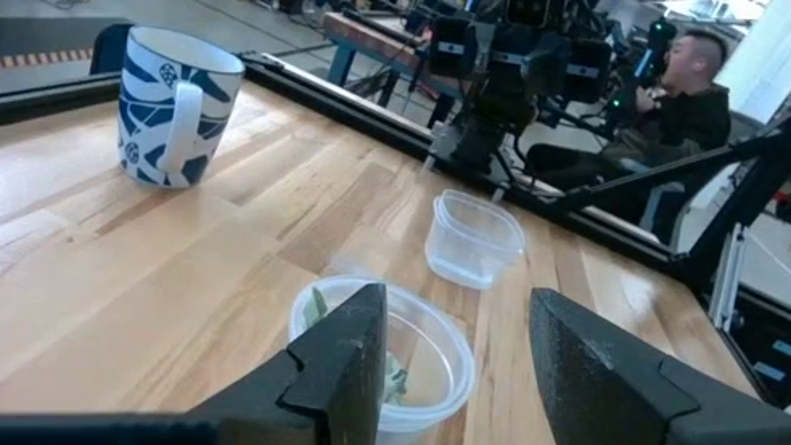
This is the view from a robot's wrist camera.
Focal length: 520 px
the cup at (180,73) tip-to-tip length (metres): 0.128
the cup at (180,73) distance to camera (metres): 0.379
